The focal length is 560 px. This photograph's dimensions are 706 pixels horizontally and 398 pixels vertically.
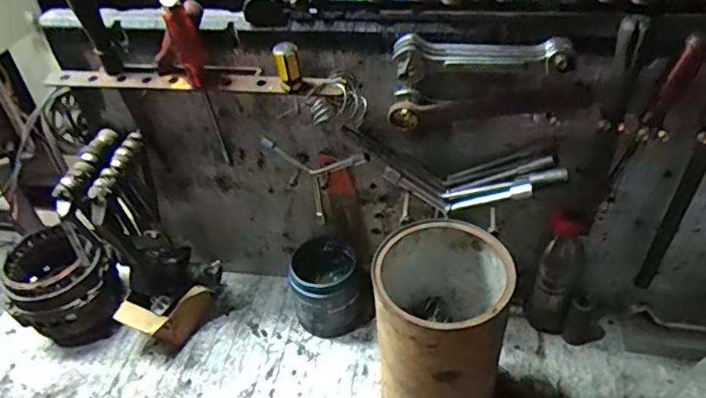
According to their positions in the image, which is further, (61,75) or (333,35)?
(61,75)

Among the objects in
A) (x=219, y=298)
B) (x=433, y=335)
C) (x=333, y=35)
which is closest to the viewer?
(x=433, y=335)

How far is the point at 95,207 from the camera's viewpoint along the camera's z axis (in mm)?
591

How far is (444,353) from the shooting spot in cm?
49.0

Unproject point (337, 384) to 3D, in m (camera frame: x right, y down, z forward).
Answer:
(-0.019, 0.229, 0.691)

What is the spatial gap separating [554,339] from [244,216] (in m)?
0.43

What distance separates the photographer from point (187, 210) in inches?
29.44

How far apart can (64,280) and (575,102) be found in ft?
2.05

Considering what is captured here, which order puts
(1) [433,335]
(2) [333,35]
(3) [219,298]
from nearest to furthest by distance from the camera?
(1) [433,335] < (2) [333,35] < (3) [219,298]

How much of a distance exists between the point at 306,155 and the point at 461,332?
0.29 meters

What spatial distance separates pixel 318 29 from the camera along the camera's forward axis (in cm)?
55.0

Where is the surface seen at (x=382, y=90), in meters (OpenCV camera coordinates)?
(0.030, -0.111, 0.576)

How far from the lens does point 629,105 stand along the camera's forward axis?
526 millimetres

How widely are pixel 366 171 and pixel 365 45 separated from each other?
0.16 metres

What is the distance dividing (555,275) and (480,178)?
15.8 centimetres

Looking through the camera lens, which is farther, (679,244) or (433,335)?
(679,244)

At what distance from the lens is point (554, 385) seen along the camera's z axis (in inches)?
26.33

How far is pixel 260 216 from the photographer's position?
2.450 ft

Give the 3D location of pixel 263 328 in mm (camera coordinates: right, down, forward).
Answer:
(-122, 176, 760)

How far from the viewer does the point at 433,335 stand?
1.560ft

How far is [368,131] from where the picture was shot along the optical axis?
594mm

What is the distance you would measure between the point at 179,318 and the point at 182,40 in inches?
14.62
